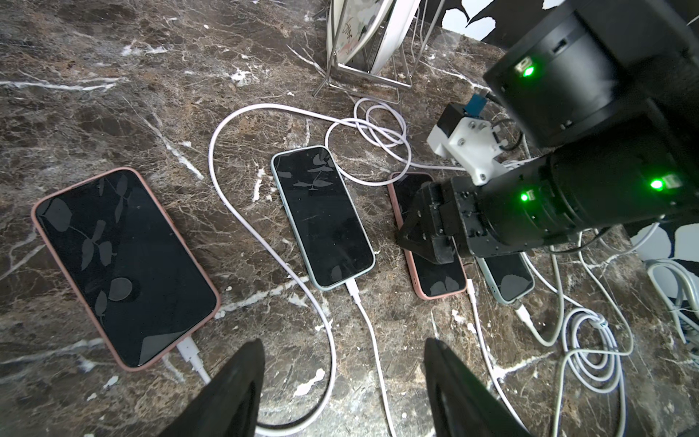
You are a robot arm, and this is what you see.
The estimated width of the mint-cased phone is 3.0 inches.
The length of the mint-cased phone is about 5.9 inches.
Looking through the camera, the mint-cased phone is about 10.5 inches away.
